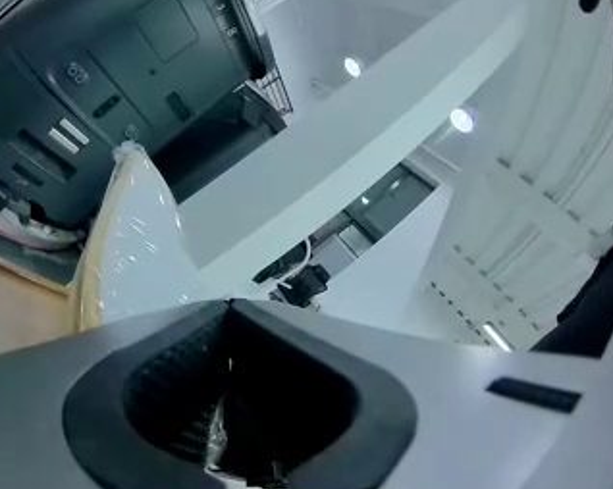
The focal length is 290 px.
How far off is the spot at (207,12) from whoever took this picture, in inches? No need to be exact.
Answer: 21 in
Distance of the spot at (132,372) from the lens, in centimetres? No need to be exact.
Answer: 7 cm
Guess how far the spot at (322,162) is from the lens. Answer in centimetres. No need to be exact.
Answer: 78 cm
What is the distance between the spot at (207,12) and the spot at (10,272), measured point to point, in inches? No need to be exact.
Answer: 28 in
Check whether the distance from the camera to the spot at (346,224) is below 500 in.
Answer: Yes
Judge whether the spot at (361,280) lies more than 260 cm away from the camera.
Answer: Yes
